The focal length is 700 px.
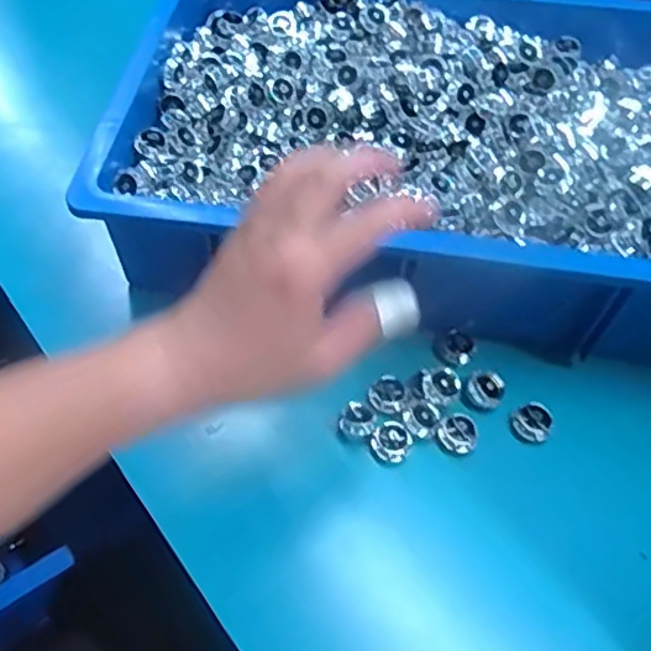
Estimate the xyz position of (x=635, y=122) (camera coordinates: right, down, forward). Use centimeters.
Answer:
(24.5, -16.3, 56.7)

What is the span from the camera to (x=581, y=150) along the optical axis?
0.555 metres

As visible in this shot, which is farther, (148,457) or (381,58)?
(381,58)

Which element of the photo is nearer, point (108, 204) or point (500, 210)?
point (108, 204)

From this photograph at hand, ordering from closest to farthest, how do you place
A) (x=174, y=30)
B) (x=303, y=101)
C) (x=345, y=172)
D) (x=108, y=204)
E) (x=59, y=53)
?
(x=345, y=172)
(x=108, y=204)
(x=303, y=101)
(x=174, y=30)
(x=59, y=53)

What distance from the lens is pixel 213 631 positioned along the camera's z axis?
0.564 meters

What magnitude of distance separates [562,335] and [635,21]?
324 millimetres

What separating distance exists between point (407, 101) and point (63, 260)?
0.998 feet

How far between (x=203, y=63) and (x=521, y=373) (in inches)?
14.03

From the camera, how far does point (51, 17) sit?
824 millimetres

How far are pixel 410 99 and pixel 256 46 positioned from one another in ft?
0.534

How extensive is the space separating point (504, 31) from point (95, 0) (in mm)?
531

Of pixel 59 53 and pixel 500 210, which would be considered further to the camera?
pixel 59 53

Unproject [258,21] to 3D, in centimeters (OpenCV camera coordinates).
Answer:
(-6.1, -28.0, 61.2)

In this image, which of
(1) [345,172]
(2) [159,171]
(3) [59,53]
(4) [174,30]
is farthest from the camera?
(3) [59,53]

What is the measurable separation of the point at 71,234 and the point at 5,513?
293 mm

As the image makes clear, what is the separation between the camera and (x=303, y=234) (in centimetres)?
32.7

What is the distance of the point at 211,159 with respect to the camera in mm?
529

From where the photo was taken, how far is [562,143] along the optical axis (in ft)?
1.810

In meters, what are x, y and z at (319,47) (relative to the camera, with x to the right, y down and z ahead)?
(-0.005, -0.243, 0.589)

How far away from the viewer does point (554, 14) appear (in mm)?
631

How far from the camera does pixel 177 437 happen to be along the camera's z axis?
0.462m

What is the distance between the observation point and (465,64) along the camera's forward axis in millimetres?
551
